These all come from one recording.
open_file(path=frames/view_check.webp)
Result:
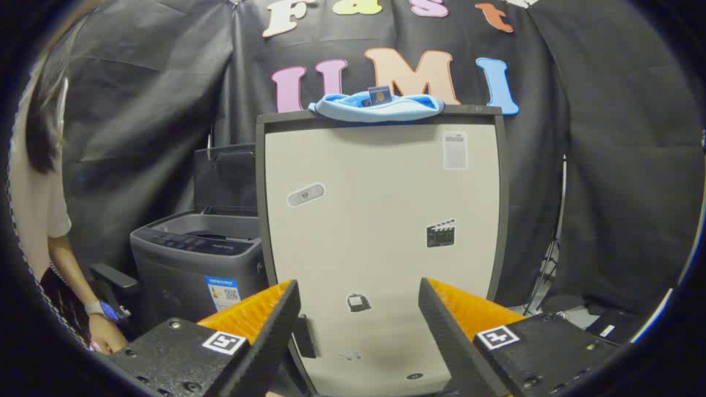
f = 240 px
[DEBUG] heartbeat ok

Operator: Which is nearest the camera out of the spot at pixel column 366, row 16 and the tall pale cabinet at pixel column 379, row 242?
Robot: tall pale cabinet at pixel column 379, row 242
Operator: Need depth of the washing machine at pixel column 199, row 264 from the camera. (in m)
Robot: 0.310
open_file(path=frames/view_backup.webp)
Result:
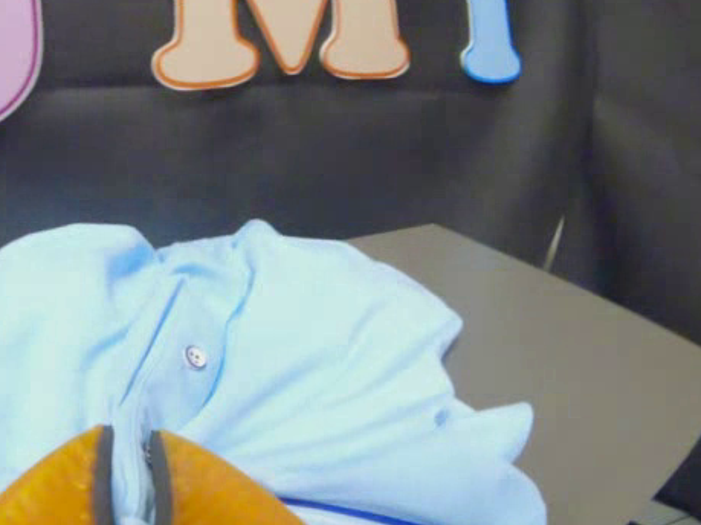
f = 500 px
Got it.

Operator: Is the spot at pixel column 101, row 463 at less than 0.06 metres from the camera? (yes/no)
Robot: No.
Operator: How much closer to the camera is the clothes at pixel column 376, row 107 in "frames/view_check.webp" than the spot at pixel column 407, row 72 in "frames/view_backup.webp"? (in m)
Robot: 0.307
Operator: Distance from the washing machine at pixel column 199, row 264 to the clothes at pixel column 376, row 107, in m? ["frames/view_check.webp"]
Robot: 0.371
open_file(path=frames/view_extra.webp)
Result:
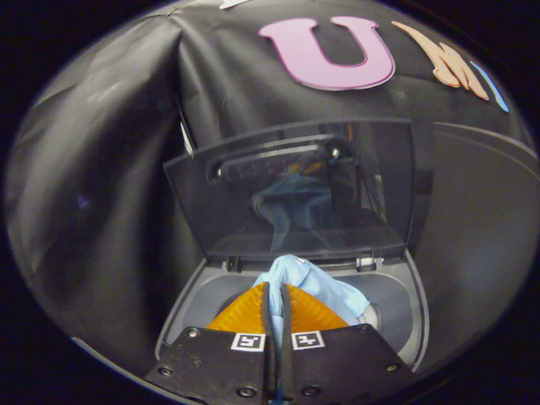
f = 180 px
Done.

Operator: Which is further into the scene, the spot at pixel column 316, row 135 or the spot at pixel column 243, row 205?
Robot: spot at pixel column 243, row 205
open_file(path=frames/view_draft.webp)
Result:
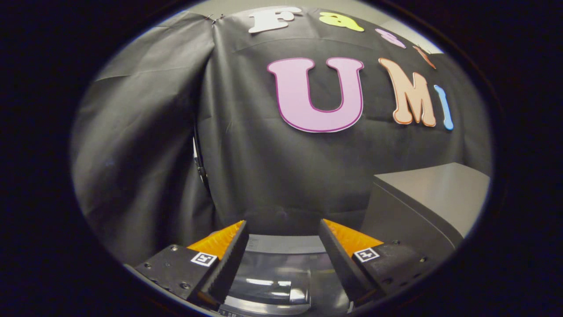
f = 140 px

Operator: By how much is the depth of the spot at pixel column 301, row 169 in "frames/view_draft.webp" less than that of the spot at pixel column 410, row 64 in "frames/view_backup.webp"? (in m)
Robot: 0.137
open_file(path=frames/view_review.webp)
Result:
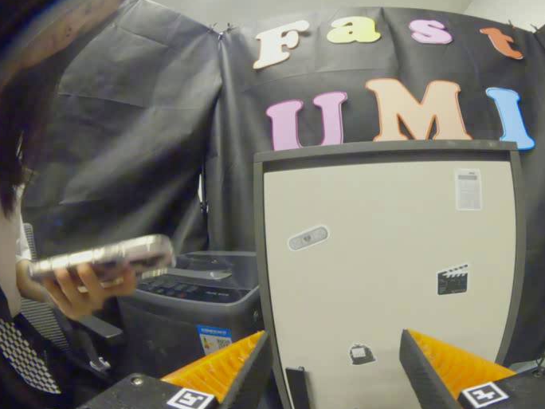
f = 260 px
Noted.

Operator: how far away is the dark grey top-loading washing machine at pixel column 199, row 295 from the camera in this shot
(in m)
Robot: 0.375
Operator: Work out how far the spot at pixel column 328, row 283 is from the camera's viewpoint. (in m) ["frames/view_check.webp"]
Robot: 0.322
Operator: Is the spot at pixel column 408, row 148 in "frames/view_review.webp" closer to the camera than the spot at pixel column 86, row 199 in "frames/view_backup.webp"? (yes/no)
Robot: Yes.
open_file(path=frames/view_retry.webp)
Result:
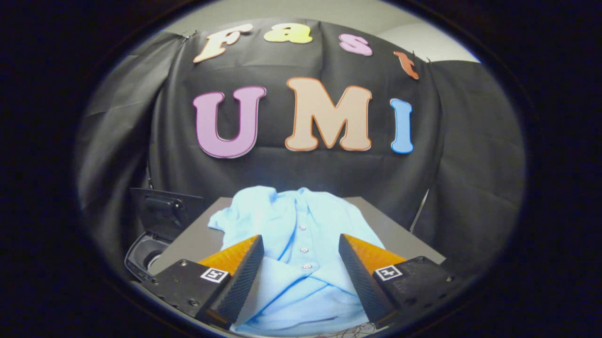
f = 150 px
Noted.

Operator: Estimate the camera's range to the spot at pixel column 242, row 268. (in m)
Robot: 0.079
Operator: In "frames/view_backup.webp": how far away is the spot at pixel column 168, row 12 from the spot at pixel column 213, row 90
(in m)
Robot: 0.099
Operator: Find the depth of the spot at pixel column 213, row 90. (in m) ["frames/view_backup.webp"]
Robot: 0.448
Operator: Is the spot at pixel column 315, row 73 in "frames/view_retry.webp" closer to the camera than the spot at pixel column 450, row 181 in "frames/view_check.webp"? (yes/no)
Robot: No.
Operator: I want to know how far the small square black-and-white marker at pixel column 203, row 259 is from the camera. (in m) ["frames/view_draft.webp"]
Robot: 0.059
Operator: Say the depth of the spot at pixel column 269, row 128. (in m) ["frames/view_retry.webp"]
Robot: 0.485
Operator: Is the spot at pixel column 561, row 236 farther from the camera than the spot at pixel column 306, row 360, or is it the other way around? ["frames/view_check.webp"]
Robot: spot at pixel column 561, row 236
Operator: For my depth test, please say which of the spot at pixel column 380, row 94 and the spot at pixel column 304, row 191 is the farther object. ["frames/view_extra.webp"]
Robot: spot at pixel column 380, row 94
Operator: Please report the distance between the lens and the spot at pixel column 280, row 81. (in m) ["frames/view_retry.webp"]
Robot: 0.441
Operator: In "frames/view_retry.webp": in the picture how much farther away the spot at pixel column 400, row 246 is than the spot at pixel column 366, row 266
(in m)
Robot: 0.081
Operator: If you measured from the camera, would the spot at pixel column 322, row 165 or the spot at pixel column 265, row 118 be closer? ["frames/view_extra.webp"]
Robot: spot at pixel column 322, row 165
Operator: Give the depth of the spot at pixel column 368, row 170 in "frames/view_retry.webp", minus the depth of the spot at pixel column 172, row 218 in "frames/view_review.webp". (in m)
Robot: -0.300
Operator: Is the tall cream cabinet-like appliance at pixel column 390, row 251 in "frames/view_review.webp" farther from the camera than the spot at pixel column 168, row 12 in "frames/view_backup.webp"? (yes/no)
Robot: No.
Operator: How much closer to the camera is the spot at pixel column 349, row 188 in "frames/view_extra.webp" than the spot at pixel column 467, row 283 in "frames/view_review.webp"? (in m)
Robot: 0.035
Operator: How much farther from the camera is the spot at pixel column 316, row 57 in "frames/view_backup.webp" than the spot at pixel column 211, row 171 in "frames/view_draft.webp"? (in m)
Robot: 0.075
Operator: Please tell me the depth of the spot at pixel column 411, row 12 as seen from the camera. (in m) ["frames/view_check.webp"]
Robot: 0.701
